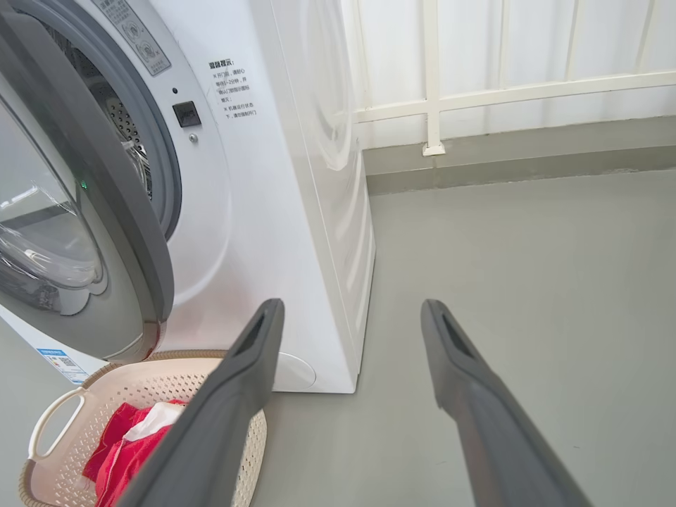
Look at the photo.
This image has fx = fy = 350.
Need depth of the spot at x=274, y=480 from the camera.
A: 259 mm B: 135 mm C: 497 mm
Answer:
C
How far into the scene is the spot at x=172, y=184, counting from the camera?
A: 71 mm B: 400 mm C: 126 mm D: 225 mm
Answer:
B
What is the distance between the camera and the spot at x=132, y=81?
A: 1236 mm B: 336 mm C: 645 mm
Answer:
B
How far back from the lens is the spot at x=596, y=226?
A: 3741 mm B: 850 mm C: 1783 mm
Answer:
B
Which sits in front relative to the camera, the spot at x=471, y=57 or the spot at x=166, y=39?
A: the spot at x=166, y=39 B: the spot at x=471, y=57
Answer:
A
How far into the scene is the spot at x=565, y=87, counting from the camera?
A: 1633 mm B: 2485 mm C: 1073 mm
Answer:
C
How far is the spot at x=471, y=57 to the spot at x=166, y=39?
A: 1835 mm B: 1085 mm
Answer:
B
